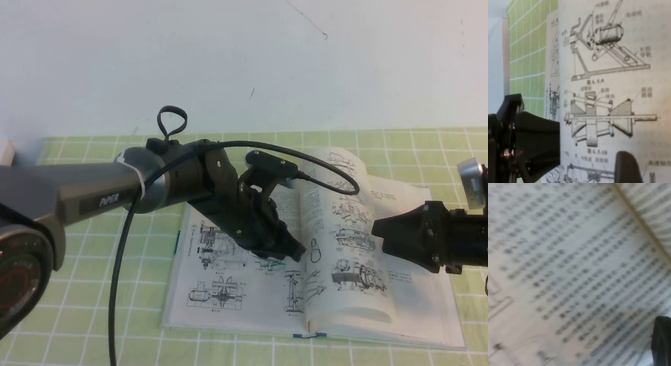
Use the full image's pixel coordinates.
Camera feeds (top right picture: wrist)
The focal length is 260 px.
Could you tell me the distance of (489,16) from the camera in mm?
599

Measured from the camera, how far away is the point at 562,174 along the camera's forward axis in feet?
0.591

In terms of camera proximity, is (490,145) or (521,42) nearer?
(490,145)

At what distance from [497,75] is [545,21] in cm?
40.0

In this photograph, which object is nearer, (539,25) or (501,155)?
(501,155)

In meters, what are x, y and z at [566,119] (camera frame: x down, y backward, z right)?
(0.019, -0.183, -0.009)

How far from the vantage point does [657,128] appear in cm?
14.3

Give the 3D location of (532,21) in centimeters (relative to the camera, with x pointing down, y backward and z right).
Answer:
(-11.4, -43.5, -7.7)

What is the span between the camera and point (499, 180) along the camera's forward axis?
224 millimetres

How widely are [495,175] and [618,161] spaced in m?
0.147

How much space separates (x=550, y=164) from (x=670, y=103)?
0.501 feet

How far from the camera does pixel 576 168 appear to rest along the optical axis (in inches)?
6.69

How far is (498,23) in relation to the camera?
0.646 metres

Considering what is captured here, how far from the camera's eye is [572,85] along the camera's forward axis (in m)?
0.174

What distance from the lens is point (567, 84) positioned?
0.582ft

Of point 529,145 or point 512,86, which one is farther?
point 512,86

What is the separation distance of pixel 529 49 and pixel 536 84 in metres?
0.069

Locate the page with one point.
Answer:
(627,77)
